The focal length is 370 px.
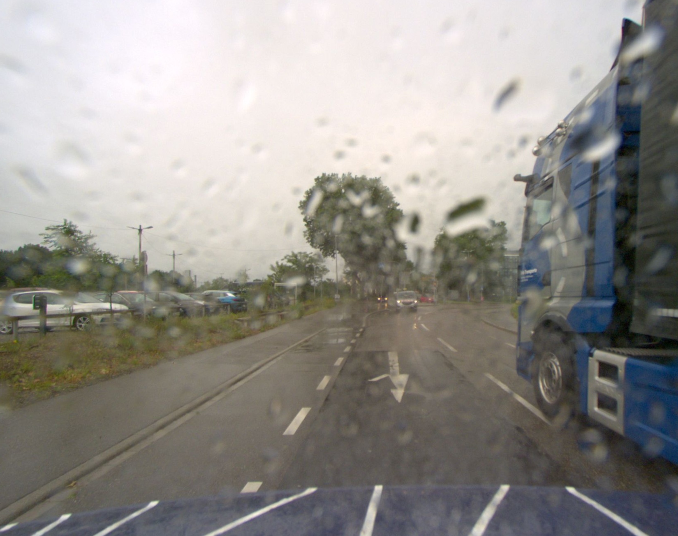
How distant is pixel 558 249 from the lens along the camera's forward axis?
4.07m

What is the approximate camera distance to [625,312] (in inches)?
111

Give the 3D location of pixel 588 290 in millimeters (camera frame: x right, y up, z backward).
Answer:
(2447, -220, -3416)

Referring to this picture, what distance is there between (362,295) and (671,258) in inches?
2839

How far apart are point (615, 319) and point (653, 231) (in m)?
0.80

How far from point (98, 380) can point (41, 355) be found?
1.52 meters

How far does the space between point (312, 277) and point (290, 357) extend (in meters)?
36.0

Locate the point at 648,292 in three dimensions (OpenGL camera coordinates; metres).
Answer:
(2.35, -0.18, -2.60)

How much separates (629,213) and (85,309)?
15.0 meters

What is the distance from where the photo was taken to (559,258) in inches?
159

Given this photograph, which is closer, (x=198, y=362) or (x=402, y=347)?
(x=198, y=362)

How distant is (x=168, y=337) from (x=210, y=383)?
4.78 metres

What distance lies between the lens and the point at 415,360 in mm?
8025

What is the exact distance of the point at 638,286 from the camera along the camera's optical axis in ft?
9.02

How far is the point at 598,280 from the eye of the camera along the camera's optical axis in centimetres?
325

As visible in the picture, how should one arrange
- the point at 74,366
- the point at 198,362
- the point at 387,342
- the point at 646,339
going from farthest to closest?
1. the point at 387,342
2. the point at 198,362
3. the point at 74,366
4. the point at 646,339

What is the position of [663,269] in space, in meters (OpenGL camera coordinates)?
(2.33, -0.01, -2.45)

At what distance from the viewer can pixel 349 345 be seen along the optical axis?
12269 mm

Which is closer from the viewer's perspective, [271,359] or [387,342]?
[271,359]

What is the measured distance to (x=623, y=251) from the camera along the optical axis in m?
2.93

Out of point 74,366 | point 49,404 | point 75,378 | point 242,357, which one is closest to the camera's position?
point 49,404

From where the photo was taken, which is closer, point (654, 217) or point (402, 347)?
point (654, 217)

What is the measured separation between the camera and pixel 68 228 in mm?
10103
